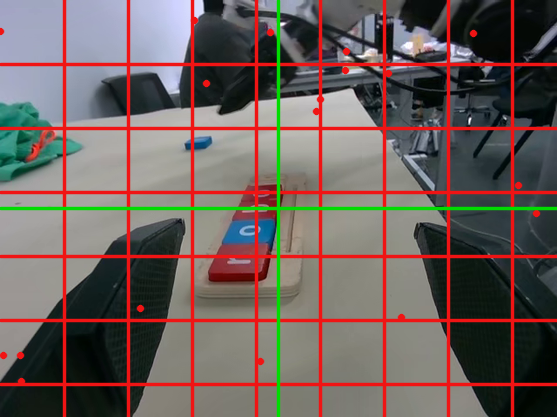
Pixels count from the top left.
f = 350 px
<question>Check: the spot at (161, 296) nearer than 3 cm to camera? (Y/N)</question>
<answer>N</answer>
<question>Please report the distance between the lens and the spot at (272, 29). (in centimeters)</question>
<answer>32.7 cm</answer>
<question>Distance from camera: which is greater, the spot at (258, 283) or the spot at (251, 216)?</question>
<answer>the spot at (251, 216)</answer>
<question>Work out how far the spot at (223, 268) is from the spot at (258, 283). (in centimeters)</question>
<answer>2.2 cm</answer>
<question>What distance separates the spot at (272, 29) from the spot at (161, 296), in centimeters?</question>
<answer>31.5 cm</answer>
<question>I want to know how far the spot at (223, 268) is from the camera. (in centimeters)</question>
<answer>18.7 cm</answer>
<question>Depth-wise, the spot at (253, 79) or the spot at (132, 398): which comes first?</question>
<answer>the spot at (132, 398)</answer>
